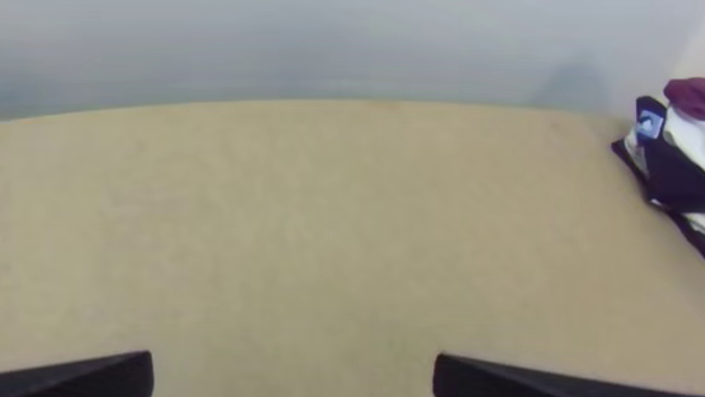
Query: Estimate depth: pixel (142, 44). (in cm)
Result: Around 54.6 cm.
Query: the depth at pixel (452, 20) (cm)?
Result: About 70.4 cm from the camera.
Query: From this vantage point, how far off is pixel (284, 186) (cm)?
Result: About 44.7 cm from the camera.
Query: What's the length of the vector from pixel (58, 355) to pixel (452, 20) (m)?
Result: Looks like 0.675 m.
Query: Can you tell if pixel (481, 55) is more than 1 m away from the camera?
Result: No
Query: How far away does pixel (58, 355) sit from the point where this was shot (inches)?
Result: Pixel (58, 355) sits about 10.6 in away.
